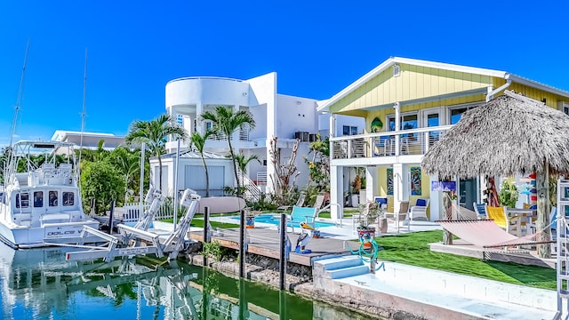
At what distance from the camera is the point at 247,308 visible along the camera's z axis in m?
10.5

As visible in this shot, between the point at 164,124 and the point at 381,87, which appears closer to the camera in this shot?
the point at 381,87

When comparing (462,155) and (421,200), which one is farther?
(421,200)

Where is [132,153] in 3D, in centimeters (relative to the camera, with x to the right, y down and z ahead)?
(-1059, -46, 3036)

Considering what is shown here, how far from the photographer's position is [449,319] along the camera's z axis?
7273 mm

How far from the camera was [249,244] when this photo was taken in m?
12.6

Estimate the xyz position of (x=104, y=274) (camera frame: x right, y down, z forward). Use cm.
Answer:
(-574, 364, 1395)

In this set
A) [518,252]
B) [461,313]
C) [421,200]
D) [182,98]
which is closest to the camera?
[461,313]

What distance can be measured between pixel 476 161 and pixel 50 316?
1034cm

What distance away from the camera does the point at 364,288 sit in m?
8.91

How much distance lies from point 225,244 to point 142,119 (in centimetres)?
1337

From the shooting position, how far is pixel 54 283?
12.7m

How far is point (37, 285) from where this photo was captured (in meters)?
12.4

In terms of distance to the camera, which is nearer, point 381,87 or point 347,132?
point 381,87

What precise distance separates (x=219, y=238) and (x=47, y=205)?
29.7ft

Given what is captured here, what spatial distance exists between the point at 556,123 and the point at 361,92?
33.2 feet

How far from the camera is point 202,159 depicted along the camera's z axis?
25141mm

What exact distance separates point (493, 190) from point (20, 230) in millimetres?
17194

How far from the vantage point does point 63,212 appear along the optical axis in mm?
18625

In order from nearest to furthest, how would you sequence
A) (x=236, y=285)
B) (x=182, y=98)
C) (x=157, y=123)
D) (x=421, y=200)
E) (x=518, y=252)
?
(x=518, y=252) < (x=236, y=285) < (x=421, y=200) < (x=157, y=123) < (x=182, y=98)

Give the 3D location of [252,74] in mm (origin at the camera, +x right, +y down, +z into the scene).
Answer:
(-2322, -6311, 32156)

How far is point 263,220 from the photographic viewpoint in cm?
1978

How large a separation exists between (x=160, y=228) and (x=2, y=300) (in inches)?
298
